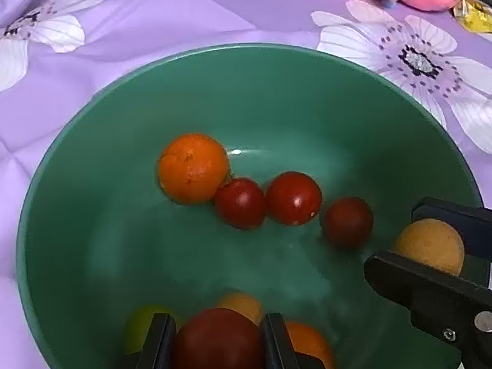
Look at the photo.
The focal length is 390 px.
Determine the physical width of the orange fruit near (192,167). Give it in m. Round it. Reply in plain English. -> I'd put it at 0.04 m.
gripper aperture needed for the red fruit near (241,204) (m)? Round it. Reply in plain English. -> Somewhere near 0.03 m.
Please give distance of the orange fruit near (192,167) from the green bowl near (105,246). Give it in m. Round it. Reply in plain English. -> Best guess: 0.07 m.
